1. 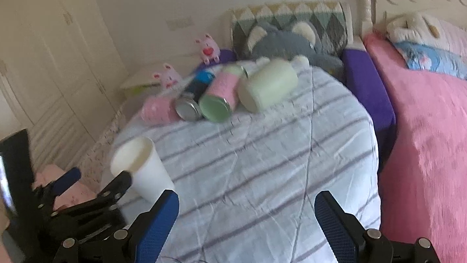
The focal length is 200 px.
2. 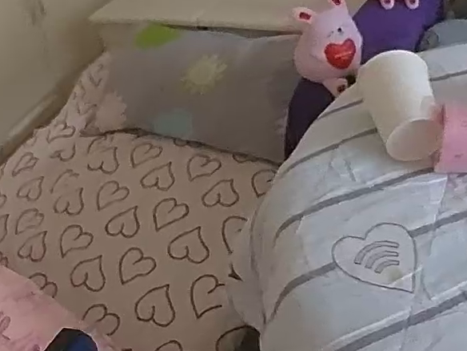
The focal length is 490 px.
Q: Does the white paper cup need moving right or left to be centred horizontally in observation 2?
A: left
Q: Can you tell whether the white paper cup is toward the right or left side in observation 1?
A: left
